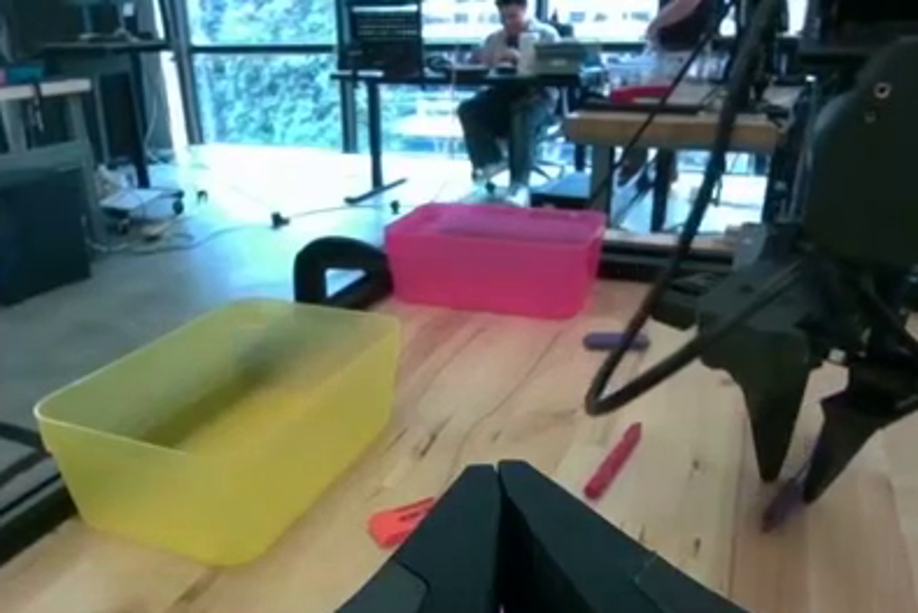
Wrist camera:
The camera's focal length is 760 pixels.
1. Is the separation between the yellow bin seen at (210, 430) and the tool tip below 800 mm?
yes
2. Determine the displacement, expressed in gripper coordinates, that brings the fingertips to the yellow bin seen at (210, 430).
left by 5.7 in, down by 5.7 in and forward by 13.2 in
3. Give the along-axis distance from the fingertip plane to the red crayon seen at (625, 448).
12.1 in
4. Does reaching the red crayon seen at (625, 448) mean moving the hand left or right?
right
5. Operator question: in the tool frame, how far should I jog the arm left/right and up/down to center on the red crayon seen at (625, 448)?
right by 4.3 in and down by 5.7 in
